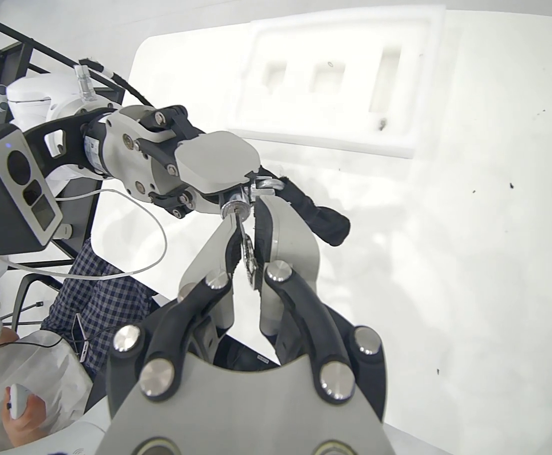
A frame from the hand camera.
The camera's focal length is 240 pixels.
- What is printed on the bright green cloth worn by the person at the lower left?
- The cloth at the lower left isn't bright green; it is a dark checked fabric.
- Tell me if the surface at [202, 1] is farther away than the surface at [338, 59]. (yes/no)
- Yes
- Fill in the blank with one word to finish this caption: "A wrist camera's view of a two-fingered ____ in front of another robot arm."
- gripper
- Give me the range from the camera to the white foam tray at [339, 79].
- The z-distance from the camera to the white foam tray at [339, 79] is 36.0 centimeters.
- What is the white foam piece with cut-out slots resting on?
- the white table
- Do you think the surface at [219, 259] or the surface at [451, 330] is closer to the camera?
- Of the surface at [219, 259] and the surface at [451, 330], the shallower in depth is the surface at [219, 259].
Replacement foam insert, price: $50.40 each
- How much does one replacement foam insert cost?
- $50.40
- Compare the surface at [152, 301] with the surface at [23, 9]: which one is closer to the camera?
- Of the surface at [152, 301] and the surface at [23, 9], the lower depth value goes to the surface at [152, 301].
